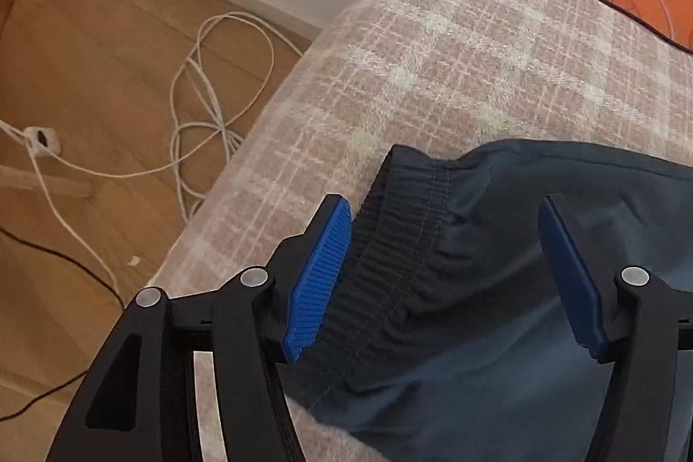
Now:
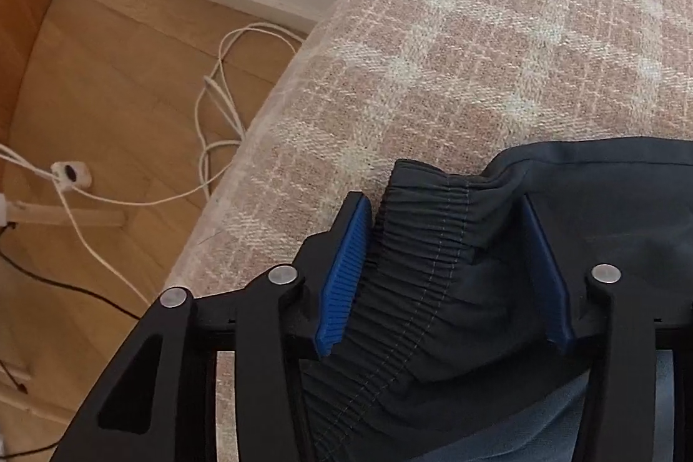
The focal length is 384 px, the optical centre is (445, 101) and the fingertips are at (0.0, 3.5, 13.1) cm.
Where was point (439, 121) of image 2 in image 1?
[429, 119]
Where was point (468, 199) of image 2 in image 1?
[449, 177]
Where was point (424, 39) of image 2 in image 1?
[420, 53]
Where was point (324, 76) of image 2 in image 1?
[339, 74]
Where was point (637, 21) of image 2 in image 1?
[589, 56]
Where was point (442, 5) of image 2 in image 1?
[435, 27]
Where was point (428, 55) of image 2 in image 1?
[423, 67]
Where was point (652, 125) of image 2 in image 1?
[591, 138]
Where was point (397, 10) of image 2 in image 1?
[399, 27]
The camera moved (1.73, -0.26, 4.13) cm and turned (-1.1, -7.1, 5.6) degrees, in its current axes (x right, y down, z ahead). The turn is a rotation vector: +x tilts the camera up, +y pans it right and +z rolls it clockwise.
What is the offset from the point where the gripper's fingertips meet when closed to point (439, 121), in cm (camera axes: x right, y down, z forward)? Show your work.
Match in image 1: (429, 119)
Lens distortion: small
Corrected for the turn = (429, 119) rotated by (1.1, 7.1, -5.6) degrees = (478, 111)
Parallax in x = 478 - 439 = 39 px
Pixels from centre = 478 - 445 = 33 px
Depth = (focal length * move right - pixels from centre * move ahead) / parallax = (384 * 1.73 - 33 * 4.13) / 39 = (664.32 - 136.29) / 39 = 528.03 / 39 = 13.5 cm
Right of the camera = (x - centre x) * depth / focal length = (439 - 445) * 13.5 / 384 = -0.2 cm
Down from the camera = (y - centre y) * depth / focal length = (121 - 101) * 13.5 / 384 = 0.7 cm
From the fingertips = (right, down, depth) - fingertips = (-0.2, 0.7, 13.5) - (0.0, 3.5, 13.1) = (-0.2, -2.8, 0.4) cm
If I closed now, would that point be between the fingertips? no
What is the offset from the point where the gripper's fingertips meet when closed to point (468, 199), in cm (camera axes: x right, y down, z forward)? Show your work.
Match in image 1: (449, 177)
Lens distortion: small
Corrected for the turn = (449, 177) rotated by (1.1, 7.1, -5.6) degrees = (504, 167)
Parallax in x = 504 - 468 = 36 px
Pixels from centre = 504 - 445 = 59 px
Depth = (focal length * move right - pixels from centre * move ahead) / parallax = (384 * 1.73 - 59 * 4.13) / 36 = (664.32 - 243.67) / 36 = 420.65 / 36 = 11.7 cm
Right of the camera = (x - centre x) * depth / focal length = (468 - 445) * 11.7 / 384 = 0.7 cm
Down from the camera = (y - centre y) * depth / focal length = (199 - 101) * 11.7 / 384 = 3.0 cm
From the fingertips = (right, down, depth) - fingertips = (0.7, 3.0, 11.7) - (0.0, 3.5, 13.1) = (0.7, -0.5, -1.4) cm
If I closed now, would that point be between the fingertips? yes
